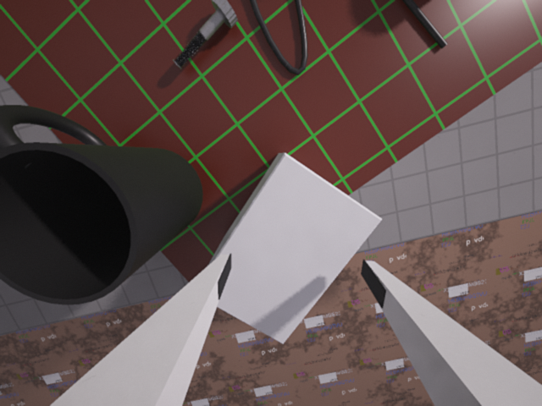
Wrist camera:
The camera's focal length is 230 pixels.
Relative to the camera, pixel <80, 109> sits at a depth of 0.182 metres.
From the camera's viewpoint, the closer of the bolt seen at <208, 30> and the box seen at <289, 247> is the box.
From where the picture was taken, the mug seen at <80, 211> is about 0.155 metres away.
